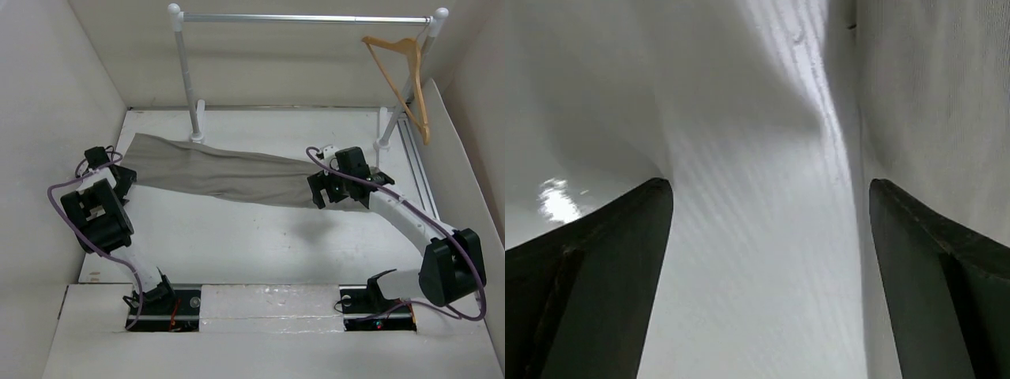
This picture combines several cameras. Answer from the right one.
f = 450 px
1. how far in front of the tool tip is the cloth located at (990,29), along the approach
A: 2 centimeters B: 5 centimeters C: 3 centimeters
B
2. How far sideways must you move the gripper to be aligned with the cloth located at (990,29)?
A: left: 8 centimeters B: right: 8 centimeters
B
